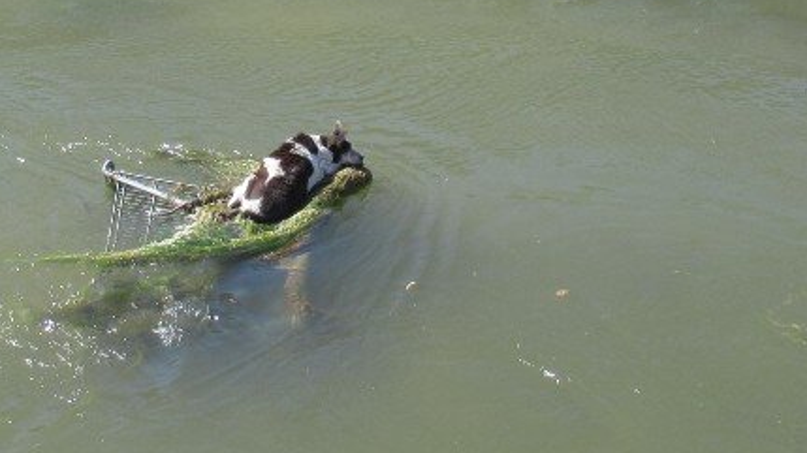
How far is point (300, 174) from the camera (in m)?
3.971
